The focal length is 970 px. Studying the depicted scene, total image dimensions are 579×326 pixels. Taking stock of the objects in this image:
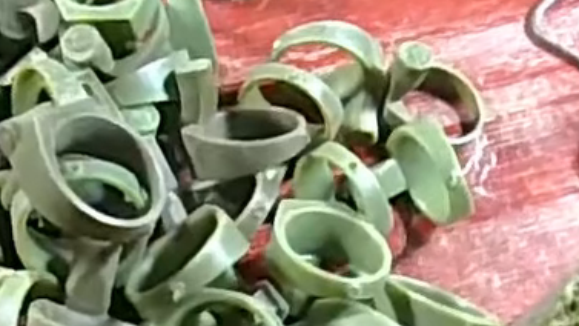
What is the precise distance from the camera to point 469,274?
21.7 centimetres

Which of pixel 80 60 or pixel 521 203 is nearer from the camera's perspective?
pixel 80 60

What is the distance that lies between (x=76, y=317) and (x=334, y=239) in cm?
5.8

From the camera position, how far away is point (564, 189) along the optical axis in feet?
0.752

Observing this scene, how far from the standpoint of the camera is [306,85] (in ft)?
0.704

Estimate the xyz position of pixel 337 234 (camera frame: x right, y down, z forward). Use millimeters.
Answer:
(10, 15, 201)

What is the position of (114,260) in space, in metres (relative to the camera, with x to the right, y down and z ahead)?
(-0.032, 0.018, 0.176)

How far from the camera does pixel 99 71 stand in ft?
0.676

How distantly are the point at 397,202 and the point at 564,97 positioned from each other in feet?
0.181

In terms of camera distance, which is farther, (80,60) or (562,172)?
(562,172)

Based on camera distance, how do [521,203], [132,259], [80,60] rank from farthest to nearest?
[521,203]
[80,60]
[132,259]

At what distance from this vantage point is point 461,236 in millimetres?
221

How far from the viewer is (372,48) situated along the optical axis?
0.227 metres

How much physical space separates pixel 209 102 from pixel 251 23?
48mm

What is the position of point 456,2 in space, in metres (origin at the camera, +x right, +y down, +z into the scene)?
(0.045, -0.043, 0.261)

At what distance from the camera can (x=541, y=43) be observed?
253mm

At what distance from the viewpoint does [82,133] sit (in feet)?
0.564

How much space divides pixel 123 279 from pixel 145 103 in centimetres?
4.6

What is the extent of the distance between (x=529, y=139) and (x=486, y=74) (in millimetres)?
21

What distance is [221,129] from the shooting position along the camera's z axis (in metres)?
0.217

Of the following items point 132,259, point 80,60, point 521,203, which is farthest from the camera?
point 521,203
